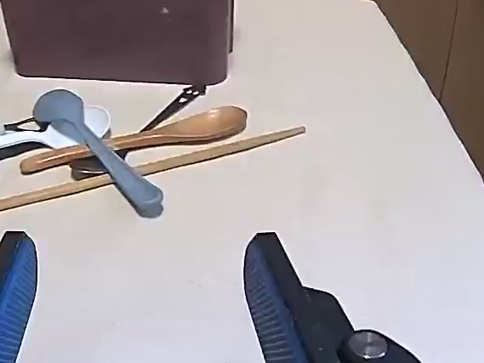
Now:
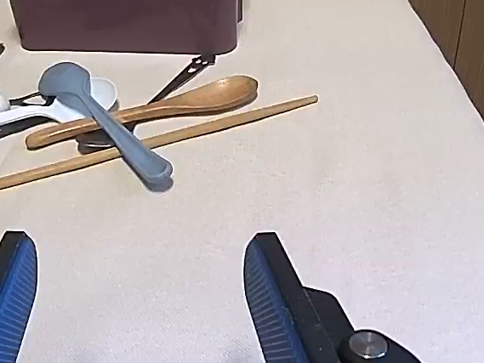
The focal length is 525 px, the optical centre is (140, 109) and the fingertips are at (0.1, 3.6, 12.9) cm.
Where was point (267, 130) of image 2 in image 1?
[257, 159]
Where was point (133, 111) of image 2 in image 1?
[126, 139]
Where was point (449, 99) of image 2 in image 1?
[435, 132]
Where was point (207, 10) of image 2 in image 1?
[198, 41]
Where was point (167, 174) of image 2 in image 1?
[159, 201]
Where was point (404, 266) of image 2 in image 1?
[391, 289]
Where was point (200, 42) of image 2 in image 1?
[191, 72]
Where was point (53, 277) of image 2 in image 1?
[49, 297]
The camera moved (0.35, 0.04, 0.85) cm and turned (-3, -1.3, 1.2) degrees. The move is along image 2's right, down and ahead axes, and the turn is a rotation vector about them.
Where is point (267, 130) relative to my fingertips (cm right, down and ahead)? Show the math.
In image 1: (257, 159)
Lens distortion: small
With the camera's turn undone = (257, 159) rotated by (3, 1.3, -1.2) degrees = (270, 129)
Disparity in x = 270 - 267 = 3 px, too small to triangulate
Depth by eye ≈ 29.9 cm
Right of the camera ≈ 7.4 cm
Down from the camera ≈ 1.2 cm
From the fingertips = (right, down, depth) - fingertips = (7.4, 1.2, 29.9) - (0.1, 3.6, 12.9) = (7.3, -2.4, 17.0) cm
Would the fingertips close on that exact spot? no
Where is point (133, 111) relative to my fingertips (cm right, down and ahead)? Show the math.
In image 1: (126, 139)
Lens distortion: small
With the camera's turn undone = (126, 139) rotated by (3, 1.3, -1.2) degrees = (138, 112)
Disparity in x = 138 - 133 = 5 px, too small to triangulate
Depth by eye ≈ 31.7 cm
Right of the camera = (x - centre x) * depth / focal length = (133 - 140) * 31.7 / 525 = -0.4 cm
Down from the camera = (y - centre y) * depth / focal length = (111 - 109) * 31.7 / 525 = 0.1 cm
From the fingertips = (right, down, depth) - fingertips = (-0.4, 0.1, 31.7) - (0.1, 3.6, 12.9) = (-0.5, -3.5, 18.8) cm
Would the fingertips close on that exact spot? no
